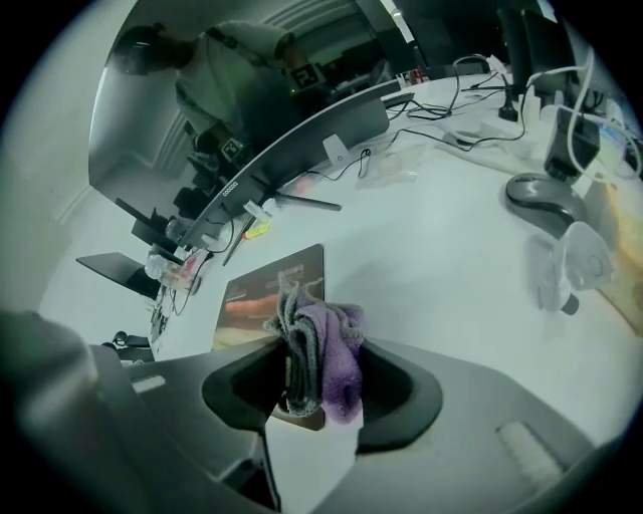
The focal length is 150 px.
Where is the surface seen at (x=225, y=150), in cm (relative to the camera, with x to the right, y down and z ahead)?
(-15.3, -17.3, 18.5)

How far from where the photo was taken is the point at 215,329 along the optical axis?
0.790ft

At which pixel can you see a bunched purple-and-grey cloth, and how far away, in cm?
(324, 352), 8.3 cm

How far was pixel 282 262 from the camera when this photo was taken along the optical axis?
223 mm

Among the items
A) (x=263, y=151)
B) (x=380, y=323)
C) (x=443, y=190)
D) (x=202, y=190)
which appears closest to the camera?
(x=380, y=323)

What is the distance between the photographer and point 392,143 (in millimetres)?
226

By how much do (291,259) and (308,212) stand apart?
0.10 meters

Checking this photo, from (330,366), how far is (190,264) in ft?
2.88

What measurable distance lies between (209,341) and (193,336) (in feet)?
0.41

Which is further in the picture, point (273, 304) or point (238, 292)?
point (238, 292)

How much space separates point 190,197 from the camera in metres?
0.24

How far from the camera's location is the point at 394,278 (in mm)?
128

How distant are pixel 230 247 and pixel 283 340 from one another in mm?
392

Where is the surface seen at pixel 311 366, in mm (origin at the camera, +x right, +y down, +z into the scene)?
(-6, 65, 81)

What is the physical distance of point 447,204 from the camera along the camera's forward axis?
0.13 m

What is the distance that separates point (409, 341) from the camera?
97 mm

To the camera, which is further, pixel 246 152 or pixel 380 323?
pixel 246 152

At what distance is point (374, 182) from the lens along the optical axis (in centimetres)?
20.3
